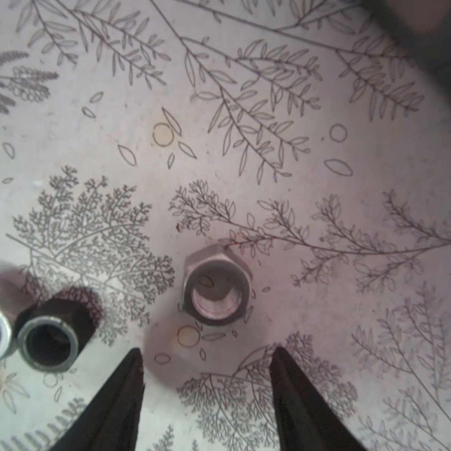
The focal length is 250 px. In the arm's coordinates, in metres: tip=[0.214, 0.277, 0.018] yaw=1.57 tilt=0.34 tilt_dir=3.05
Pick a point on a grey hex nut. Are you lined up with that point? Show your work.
Grey hex nut: pixel (213, 284)
Where the gripper would land: (204, 351)
Error right in the picture ≈ 0.004 m
Error up in the picture ≈ 0.027 m
Picture right, in the arm's axes = (cos(yaw), sin(yaw)) = (cos(1.57), sin(1.57)) = (0.001, 1.000)
Picture up, in the arm's axes = (-sin(yaw), cos(yaw)) = (-1.000, 0.001)
Move = error right · picture right + error up · picture up = 0.004 · (0.001, 1.000) + 0.027 · (-1.000, 0.001) = (-0.027, 0.004) m
Goal = tip + move = (0.214, 0.277) + (-0.027, 0.004) = (0.187, 0.281) m
Distance to move = √((-0.027)² + 0.004²) = 0.027 m
Lined up (within 0.02 m)? 0.027 ≥ 0.02, so no
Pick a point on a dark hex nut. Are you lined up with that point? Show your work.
Dark hex nut: pixel (58, 329)
Where the gripper would land: (204, 351)
Error right in the picture ≈ -0.053 m
Error up in the picture ≈ 0.013 m
Picture right, in the arm's axes = (cos(yaw), sin(yaw)) = (cos(1.57), sin(1.57)) = (0.001, 1.000)
Picture up, in the arm's axes = (-sin(yaw), cos(yaw)) = (-1.000, 0.001)
Move = error right · picture right + error up · picture up = -0.053 · (0.001, 1.000) + 0.013 · (-1.000, 0.001) = (-0.013, -0.053) m
Goal = tip + move = (0.214, 0.277) + (-0.013, -0.053) = (0.201, 0.224) m
Distance to move = √((-0.013)² + (-0.053)²) = 0.055 m
Lined up (within 0.02 m)? 0.055 ≥ 0.02, so no
